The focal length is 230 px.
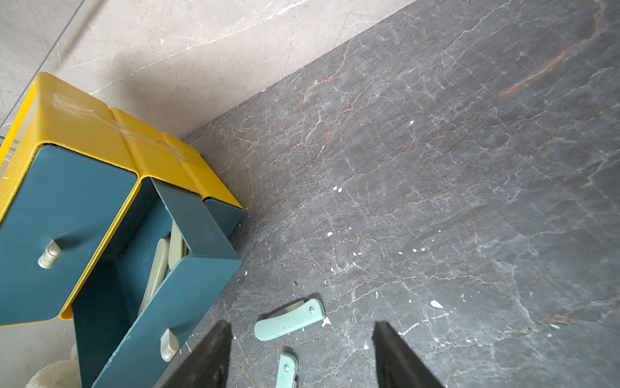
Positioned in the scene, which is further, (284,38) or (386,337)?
(284,38)

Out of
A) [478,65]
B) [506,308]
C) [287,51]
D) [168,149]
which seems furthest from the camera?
[287,51]

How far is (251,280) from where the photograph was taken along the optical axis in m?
0.318

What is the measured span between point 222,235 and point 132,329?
0.331ft

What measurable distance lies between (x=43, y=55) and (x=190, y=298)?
1.426 ft

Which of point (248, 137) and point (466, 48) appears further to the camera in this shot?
point (248, 137)

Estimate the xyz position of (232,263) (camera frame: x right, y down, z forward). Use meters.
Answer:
(-0.076, 0.063, 0.224)

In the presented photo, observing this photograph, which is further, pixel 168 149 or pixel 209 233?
pixel 168 149

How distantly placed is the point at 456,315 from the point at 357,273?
3.61 inches

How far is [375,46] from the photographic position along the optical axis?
320 mm

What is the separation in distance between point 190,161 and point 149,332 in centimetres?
23.4

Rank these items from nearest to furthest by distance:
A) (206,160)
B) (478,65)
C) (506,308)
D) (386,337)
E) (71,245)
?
(386,337)
(506,308)
(71,245)
(478,65)
(206,160)

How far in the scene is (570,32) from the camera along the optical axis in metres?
0.219

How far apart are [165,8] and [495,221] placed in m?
0.449

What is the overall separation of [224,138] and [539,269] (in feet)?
1.473

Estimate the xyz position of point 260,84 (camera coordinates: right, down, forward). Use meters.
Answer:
(-0.091, -0.186, 0.429)

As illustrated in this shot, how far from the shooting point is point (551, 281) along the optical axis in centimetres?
18.1

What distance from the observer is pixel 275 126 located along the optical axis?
37.5 centimetres

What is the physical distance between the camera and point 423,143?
0.255m

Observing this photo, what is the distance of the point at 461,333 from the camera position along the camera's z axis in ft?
0.648

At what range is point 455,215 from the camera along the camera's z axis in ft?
0.730

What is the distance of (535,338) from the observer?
17.7cm

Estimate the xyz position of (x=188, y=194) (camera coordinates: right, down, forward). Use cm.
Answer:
(-14.5, 0.1, 27.2)
